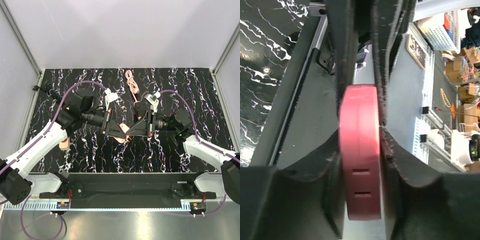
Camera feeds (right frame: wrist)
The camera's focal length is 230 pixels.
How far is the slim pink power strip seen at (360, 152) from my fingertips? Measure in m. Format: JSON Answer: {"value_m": 0.053}
